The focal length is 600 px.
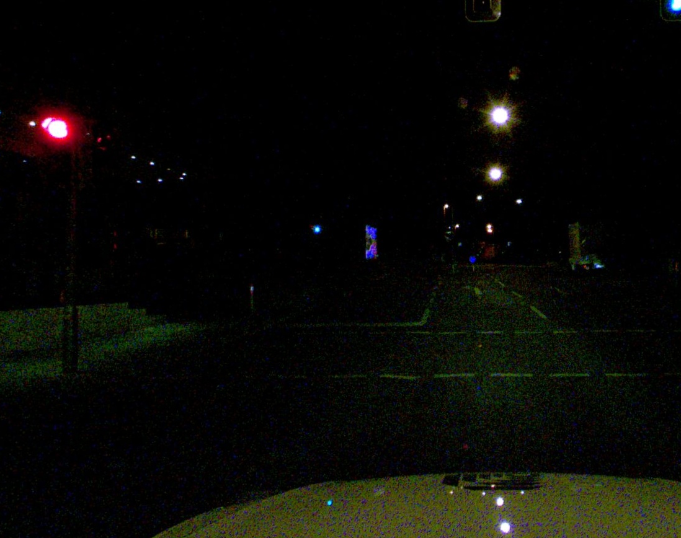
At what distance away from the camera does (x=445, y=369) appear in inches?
307

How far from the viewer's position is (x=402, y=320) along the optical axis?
1342 cm

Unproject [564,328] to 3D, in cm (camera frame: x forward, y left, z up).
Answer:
(1105, -433, -116)

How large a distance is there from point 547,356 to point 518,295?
11.5m

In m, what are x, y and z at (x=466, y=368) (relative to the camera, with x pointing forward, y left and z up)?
(7.63, -1.64, -1.28)

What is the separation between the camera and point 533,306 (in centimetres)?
1559

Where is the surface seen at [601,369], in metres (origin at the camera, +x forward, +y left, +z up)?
(7.08, -3.26, -1.28)

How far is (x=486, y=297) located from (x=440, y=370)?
1176 cm

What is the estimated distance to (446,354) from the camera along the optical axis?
8.75 m

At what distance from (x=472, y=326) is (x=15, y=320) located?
736 centimetres

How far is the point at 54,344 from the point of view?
10.6 metres

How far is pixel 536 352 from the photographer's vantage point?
854 centimetres

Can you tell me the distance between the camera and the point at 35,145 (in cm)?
1017

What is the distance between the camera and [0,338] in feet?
31.7

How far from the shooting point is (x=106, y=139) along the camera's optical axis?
341 inches

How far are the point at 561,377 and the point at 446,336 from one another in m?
3.88
